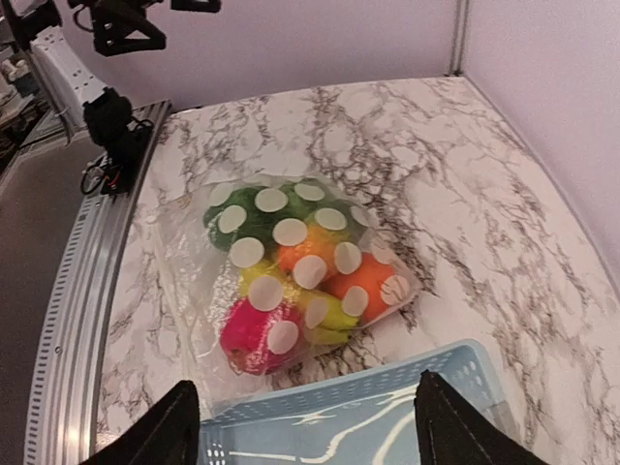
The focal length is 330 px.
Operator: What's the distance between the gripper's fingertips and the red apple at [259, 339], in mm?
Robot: 173 mm
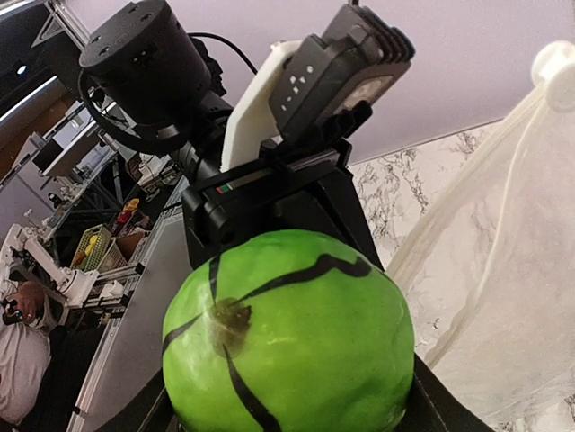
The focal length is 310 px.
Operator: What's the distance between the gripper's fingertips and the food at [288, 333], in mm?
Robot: 44 mm
